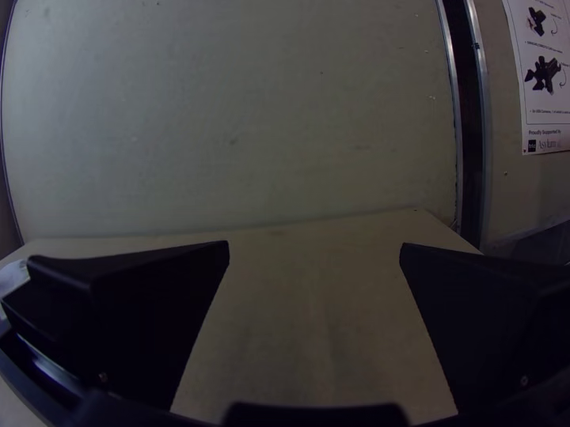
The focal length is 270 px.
**Question:** The spot at [318, 353] is how far from the camera? (in cm) Number only.
**Answer:** 23.4

**Question:** Which is at less depth: the spot at [152, 64] or the spot at [180, 309]?
**Answer:** spot at [180, 309]

**Question:** please estimate depth for the spot at [274, 231]
(in cm) Number only.
**Answer:** 54.2

